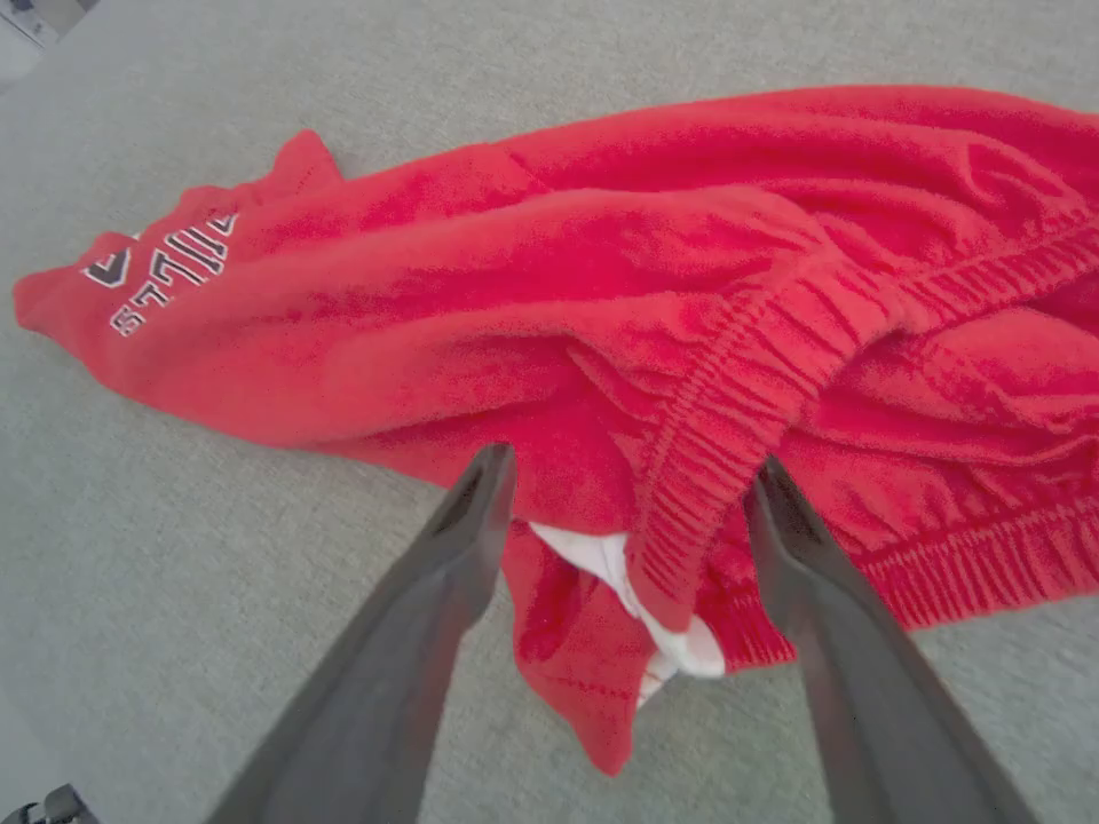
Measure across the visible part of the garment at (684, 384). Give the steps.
True size: about 14.3 cm
Opposite edges: (661, 107), (710, 677)
Apparent size = sqrt((710 - 661)^2 + (677 - 107)^2) = 572 px
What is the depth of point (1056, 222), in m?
0.123
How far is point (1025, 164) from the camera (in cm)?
12.8
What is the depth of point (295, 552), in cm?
16.6
